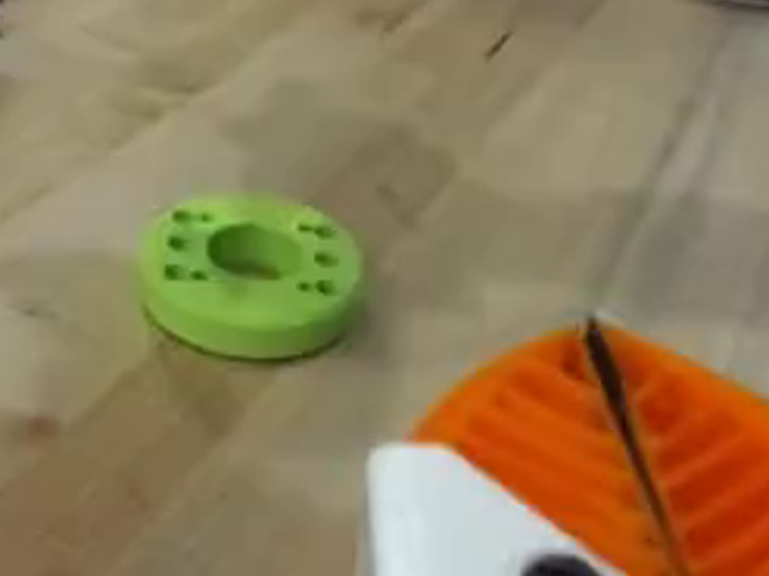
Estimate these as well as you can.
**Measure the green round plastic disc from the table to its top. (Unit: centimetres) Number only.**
2.2

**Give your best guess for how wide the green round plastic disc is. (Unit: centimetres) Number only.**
8.5

